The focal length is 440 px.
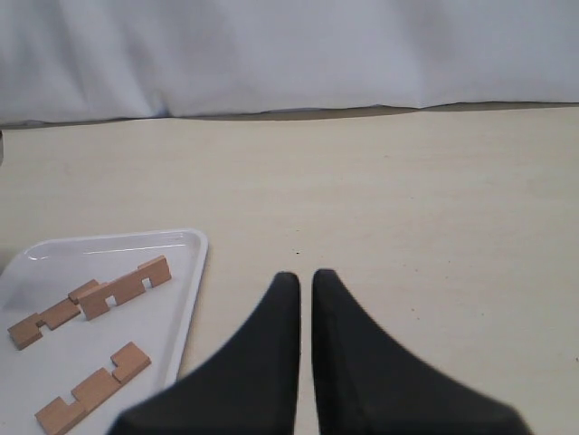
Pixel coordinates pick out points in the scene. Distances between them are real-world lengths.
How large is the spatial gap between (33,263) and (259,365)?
435 mm

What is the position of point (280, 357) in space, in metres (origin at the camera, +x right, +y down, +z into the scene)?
(-0.001, 0.026, 0.073)

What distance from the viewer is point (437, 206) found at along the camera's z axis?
457 mm

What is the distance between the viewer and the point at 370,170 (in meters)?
0.525

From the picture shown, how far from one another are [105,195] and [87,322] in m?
0.212

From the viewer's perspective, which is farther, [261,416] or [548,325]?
[548,325]

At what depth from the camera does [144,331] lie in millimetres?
348

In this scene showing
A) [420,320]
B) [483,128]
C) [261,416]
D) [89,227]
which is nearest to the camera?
[261,416]

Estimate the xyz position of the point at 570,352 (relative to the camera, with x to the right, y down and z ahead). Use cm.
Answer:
(19.2, 10.4, 30.6)

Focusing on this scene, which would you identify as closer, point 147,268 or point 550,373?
point 550,373

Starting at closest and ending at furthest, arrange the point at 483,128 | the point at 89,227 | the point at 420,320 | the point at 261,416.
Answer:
the point at 261,416
the point at 420,320
the point at 89,227
the point at 483,128

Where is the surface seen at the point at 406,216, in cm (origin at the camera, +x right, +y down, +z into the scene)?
(11.8, 1.7, 44.7)

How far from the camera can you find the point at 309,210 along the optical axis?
18.48 inches

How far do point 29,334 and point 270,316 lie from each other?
13.21 inches

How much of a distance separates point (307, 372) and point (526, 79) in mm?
519

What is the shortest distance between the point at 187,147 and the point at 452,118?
0.372 m

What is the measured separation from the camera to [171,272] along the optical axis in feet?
1.320

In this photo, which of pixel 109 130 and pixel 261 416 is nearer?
pixel 261 416

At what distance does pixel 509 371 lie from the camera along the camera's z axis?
0.297 meters

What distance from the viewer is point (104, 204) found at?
1.701ft

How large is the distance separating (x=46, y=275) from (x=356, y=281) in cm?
28.5

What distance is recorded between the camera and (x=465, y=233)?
41.9cm

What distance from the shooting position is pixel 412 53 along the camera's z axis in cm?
61.3
